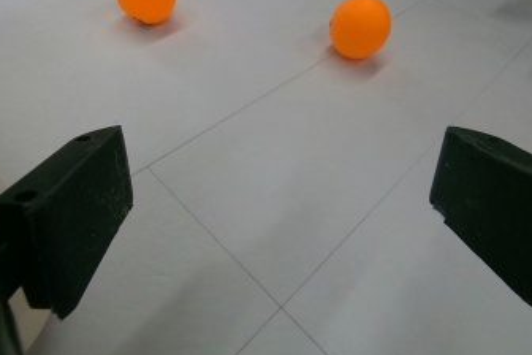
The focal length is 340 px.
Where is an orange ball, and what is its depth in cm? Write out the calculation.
Position in the image: (361, 22)
Opposite edges: (331, 26), (390, 26)
Span in pixels = 390 - 331 = 59 px
Real span ≈ 3.7 cm
Depth = focal length × real span / span in pixels = 340 × 3.7 / 59 = 21.3 cm
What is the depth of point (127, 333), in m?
0.12
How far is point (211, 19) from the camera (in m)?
0.25
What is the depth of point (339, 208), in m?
0.17
